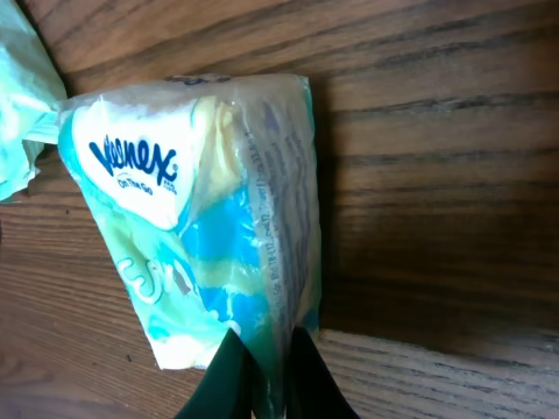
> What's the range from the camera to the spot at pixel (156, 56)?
9.9 cm.
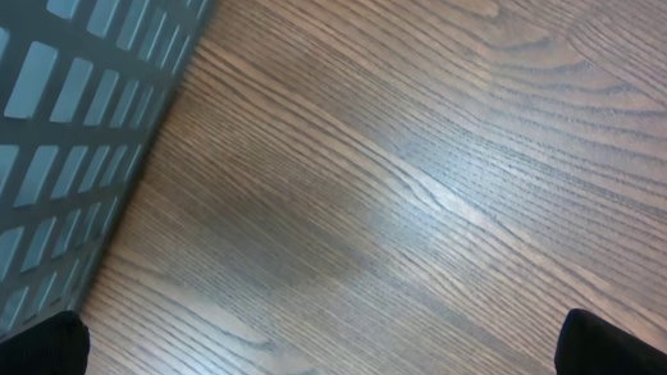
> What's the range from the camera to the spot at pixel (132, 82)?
20.3 cm.
